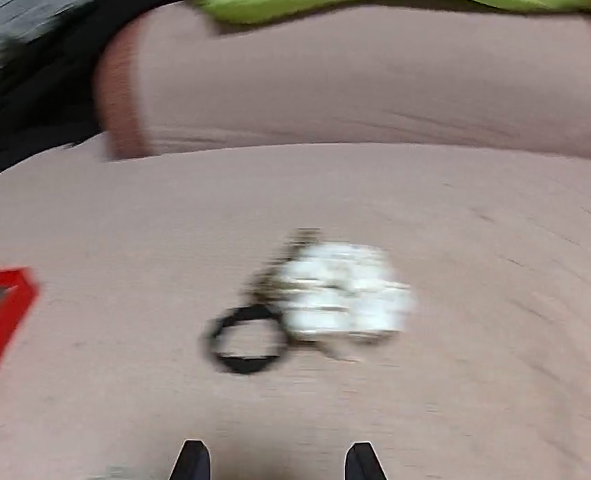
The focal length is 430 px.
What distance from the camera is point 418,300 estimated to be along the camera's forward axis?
284 mm

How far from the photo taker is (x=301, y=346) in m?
0.26

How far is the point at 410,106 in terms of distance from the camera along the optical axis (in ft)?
1.64

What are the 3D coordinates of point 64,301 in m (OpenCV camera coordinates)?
(-0.200, 0.045, 0.329)

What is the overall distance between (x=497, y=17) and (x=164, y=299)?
51.1cm

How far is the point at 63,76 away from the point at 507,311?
69.6cm

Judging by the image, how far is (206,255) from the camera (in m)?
0.35

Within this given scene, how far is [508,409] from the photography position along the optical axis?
208 millimetres

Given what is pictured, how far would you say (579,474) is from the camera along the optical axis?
0.544 ft

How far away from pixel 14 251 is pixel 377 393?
1.398 feet

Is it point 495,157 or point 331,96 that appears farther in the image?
point 331,96

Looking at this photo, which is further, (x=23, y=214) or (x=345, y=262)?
(x=23, y=214)

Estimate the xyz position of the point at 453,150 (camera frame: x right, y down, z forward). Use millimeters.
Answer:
(184, -113, 474)

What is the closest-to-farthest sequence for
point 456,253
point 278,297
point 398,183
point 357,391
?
point 357,391
point 278,297
point 456,253
point 398,183

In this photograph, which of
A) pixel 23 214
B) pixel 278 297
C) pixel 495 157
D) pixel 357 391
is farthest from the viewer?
pixel 23 214

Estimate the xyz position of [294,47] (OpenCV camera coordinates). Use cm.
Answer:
(0.1, -24.7, 50.1)

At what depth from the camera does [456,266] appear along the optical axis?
0.31 m

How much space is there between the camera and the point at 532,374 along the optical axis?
22.3 centimetres

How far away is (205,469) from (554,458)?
0.19 meters

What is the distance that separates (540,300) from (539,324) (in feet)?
0.08

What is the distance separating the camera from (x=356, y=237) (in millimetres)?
347

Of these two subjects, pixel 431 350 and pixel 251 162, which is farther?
pixel 251 162

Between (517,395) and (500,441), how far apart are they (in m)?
0.03
